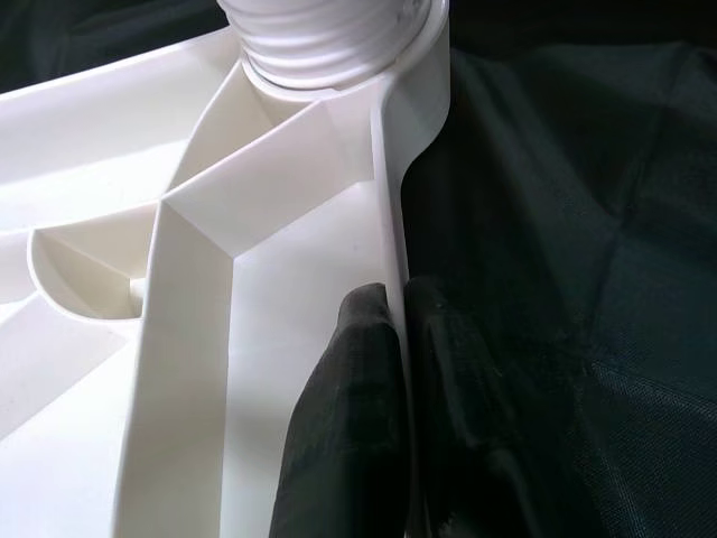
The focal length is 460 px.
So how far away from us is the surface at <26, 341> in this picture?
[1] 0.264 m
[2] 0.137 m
[2]
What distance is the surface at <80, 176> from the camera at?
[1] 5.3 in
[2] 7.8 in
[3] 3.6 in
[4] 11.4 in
[2]
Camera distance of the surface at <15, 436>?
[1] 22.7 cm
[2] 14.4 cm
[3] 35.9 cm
[2]
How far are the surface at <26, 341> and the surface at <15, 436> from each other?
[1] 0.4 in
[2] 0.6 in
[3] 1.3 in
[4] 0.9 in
[3]
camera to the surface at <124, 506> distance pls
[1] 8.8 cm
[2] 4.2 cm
[1]
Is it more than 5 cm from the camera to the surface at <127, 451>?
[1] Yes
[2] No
[1]
